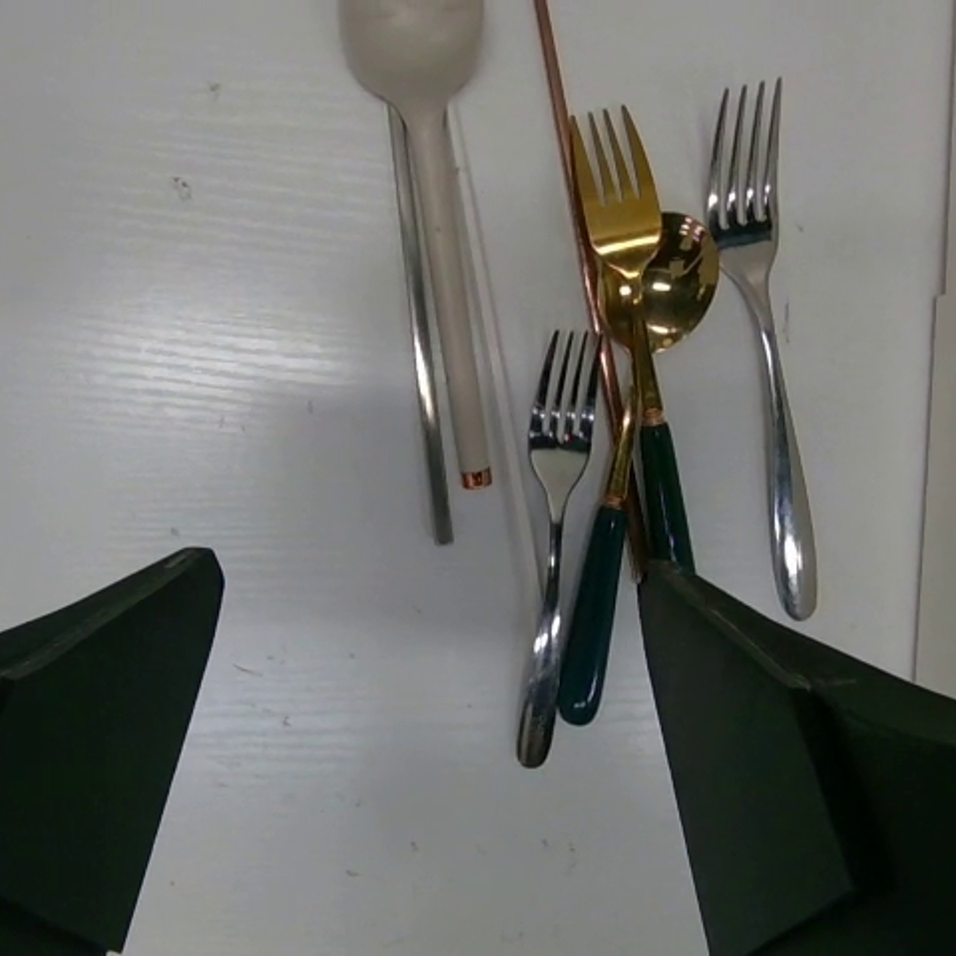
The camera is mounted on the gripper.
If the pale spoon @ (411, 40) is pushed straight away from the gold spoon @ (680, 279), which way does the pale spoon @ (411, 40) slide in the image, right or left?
Left
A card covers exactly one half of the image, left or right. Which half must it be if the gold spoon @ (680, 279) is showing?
Left
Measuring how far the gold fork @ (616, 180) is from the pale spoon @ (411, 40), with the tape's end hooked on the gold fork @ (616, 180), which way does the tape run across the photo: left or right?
Left
